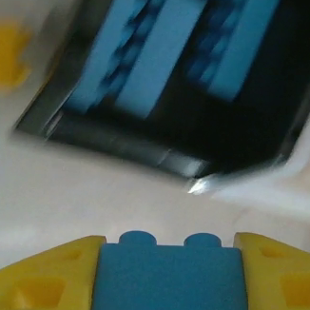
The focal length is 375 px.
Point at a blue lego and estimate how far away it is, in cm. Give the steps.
Position in the image: (170, 292)
Opposite edges: (94, 286), (244, 286)
Size in pixels = 244 − 94 = 150 px
Actual size ≈ 2.8 cm
Depth = focal length × actual size ÷ size in pixels = 375 × 2.8 ÷ 150 = 7.0 cm
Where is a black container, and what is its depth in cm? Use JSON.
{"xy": [106, 143], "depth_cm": 18.4}
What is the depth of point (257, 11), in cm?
20.0
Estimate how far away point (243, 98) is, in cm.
21.0
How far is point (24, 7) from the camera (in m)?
0.19
